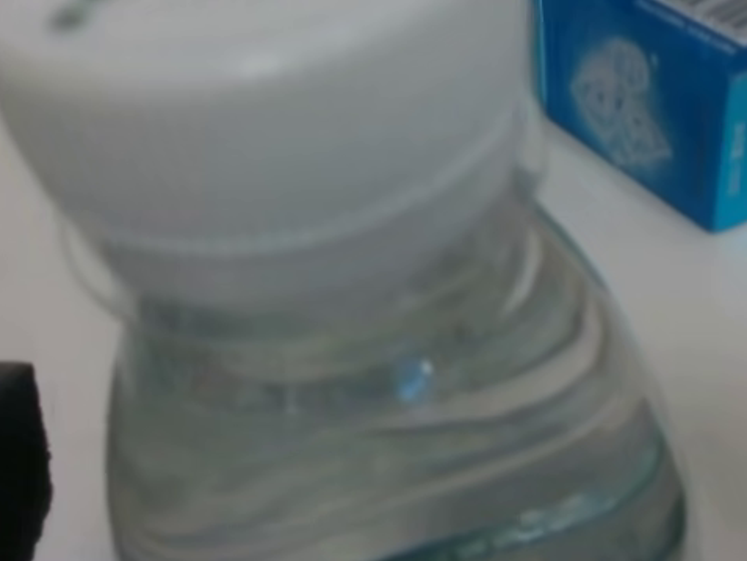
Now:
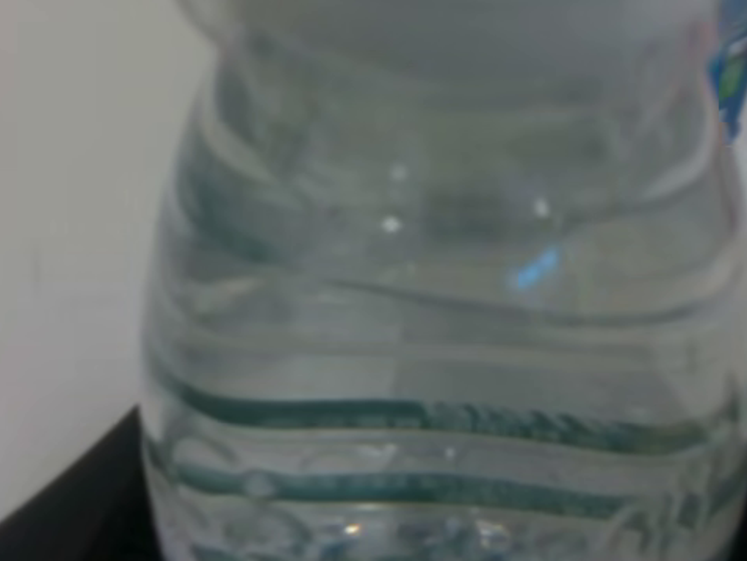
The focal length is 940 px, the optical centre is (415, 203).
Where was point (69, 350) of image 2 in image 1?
[65, 481]
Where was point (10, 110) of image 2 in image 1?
[11, 229]
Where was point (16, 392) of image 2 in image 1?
hidden
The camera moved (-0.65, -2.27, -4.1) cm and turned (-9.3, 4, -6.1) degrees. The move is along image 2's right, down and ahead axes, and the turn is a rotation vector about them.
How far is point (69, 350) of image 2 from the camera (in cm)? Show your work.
Same point in image 1: (65, 481)
Lens distortion: small
Corrected for the turn = (65, 481) rotated by (9.3, -4, 6.1) degrees = (-19, 286)
Parallax in x = -19 - 69 = -88 px
Pixels from centre = -19 - 415 = -434 px
Depth = (focal length × move right - pixels from centre × move ahead) / parallax = (940 × (-0.65) - (-434) × (-4.1)) / (-88) = (-611 - 1779.4) / (-88) = -2390.4 / (-88) = 27.2 cm
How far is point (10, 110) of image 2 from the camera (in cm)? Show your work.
Same point in image 1: (11, 229)
Lens distortion: small
Corrected for the turn = (11, 229) rotated by (9.3, -4, 6.1) degrees = (-67, 25)
Parallax in y = 25 - 110 = -85 px
Pixels from centre = 25 - 203 = -178 px
Depth = (focal length × move down - pixels from centre × move ahead) / parallax = (940 × (-2.27) - (-178) × (-4.1)) / (-85) = (-2133.8 - 729.8) / (-85) = -2863.6 / (-85) = 33.7 cm
